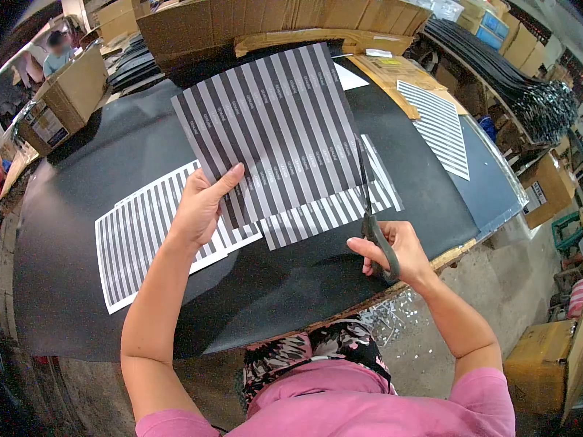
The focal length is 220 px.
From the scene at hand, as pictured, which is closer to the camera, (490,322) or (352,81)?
(352,81)

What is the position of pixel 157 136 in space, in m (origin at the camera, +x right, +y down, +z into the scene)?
(-0.330, -0.198, 0.450)

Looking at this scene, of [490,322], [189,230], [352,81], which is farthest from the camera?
[490,322]

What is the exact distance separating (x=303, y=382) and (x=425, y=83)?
91.7cm

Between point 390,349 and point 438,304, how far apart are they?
0.91m

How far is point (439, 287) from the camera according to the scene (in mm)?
236

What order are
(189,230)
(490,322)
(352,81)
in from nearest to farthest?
(189,230), (352,81), (490,322)

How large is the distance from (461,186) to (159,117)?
2.515 ft

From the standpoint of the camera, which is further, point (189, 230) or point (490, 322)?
point (490, 322)

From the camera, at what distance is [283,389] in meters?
0.34

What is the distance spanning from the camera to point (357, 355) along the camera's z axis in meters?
0.44

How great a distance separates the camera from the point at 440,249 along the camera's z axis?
0.34 meters

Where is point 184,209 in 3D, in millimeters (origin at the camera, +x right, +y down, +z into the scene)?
(-128, -10, 246)

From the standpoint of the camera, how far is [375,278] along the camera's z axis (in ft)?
1.06

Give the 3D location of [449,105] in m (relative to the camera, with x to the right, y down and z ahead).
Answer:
(0.499, -0.362, 0.512)

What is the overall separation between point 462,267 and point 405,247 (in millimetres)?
1254

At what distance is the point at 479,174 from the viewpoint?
407mm

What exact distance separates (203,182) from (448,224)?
42.9 centimetres

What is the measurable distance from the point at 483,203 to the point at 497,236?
131.6 cm

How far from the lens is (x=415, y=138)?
17.59 inches

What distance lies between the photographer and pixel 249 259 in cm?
34.3

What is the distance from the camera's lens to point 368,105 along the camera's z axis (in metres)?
0.49

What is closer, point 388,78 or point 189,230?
point 189,230
